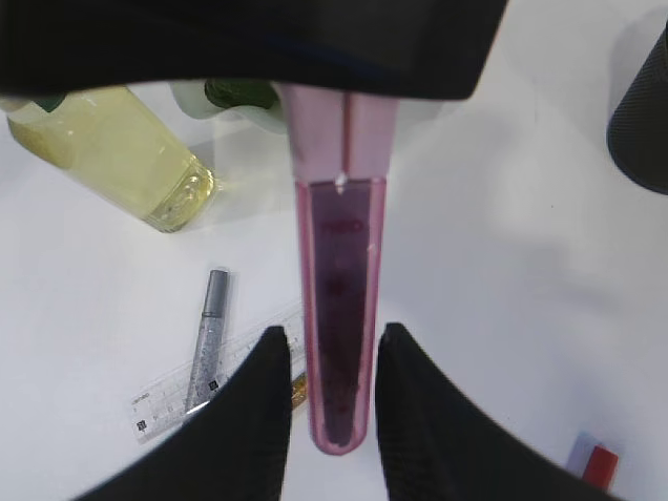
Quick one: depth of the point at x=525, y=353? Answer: 32.0 centimetres.
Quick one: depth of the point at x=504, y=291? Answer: 33.3 centimetres.
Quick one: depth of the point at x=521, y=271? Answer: 33.5 centimetres.
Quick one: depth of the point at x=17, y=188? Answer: 43.8 centimetres.
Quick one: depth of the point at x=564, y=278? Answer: 32.8 centimetres.
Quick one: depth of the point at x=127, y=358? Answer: 37.4 centimetres.
